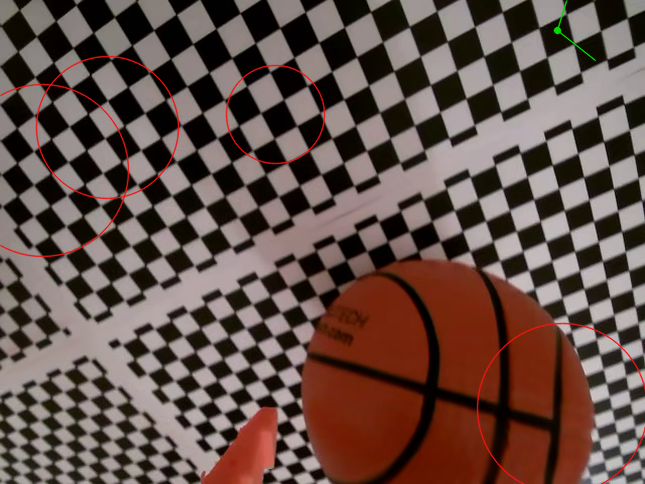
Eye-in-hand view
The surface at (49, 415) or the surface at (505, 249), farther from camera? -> The surface at (49, 415).
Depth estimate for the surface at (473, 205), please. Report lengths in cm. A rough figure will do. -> Around 10 cm.
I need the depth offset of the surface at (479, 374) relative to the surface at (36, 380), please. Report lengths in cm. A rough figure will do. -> Around -7 cm.
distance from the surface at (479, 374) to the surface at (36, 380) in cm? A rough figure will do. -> Around 15 cm.
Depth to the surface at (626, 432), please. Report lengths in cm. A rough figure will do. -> Around 14 cm.
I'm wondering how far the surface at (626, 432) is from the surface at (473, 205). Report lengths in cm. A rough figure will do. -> Around 12 cm.
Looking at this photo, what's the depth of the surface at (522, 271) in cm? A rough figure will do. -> Around 11 cm.
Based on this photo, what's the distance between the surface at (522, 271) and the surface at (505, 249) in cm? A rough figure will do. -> Around 1 cm.
